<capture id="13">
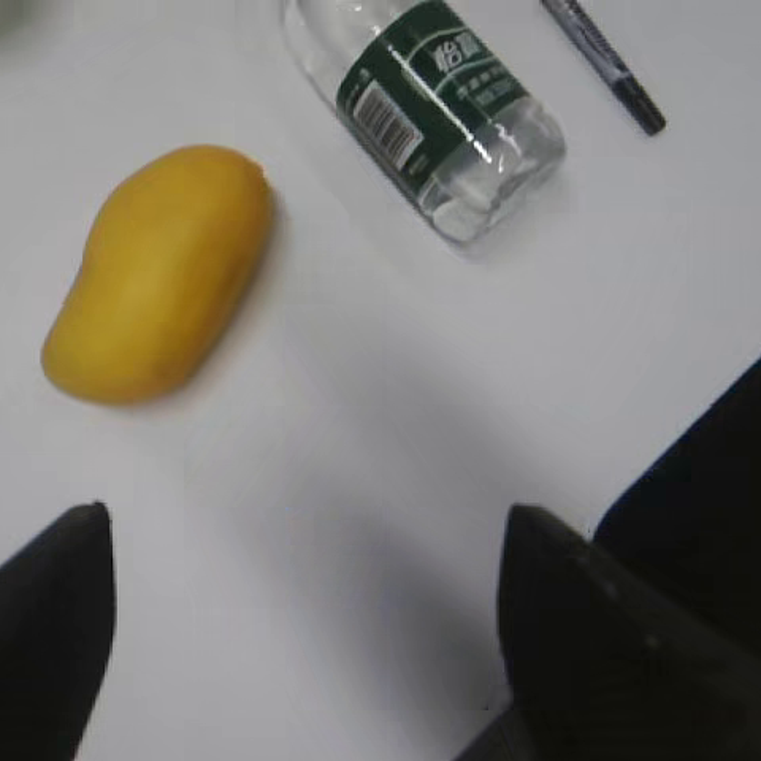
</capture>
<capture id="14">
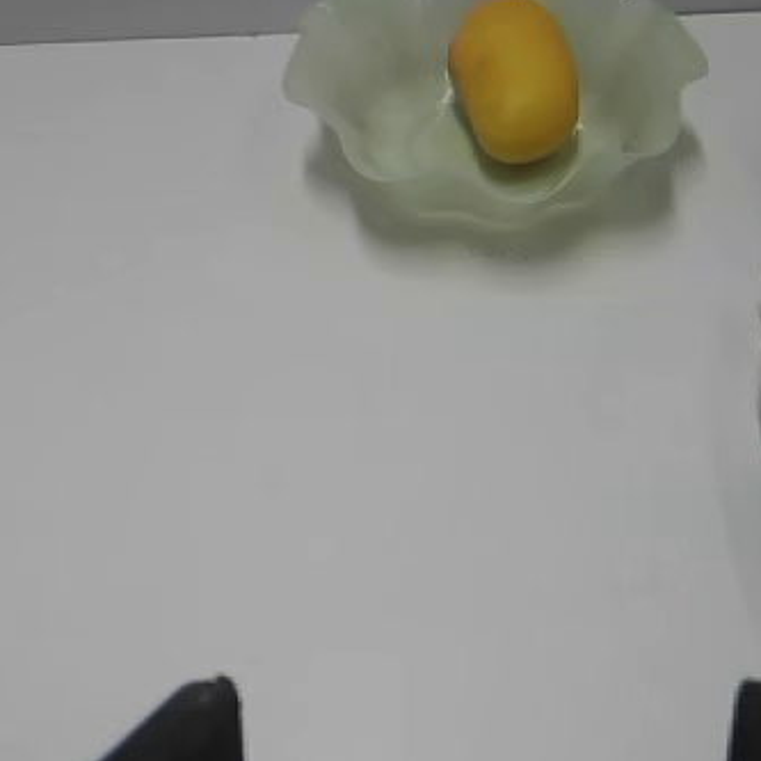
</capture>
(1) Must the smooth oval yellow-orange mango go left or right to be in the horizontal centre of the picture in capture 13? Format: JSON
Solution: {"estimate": "right"}
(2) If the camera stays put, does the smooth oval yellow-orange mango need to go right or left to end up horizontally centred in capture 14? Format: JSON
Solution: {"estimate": "left"}
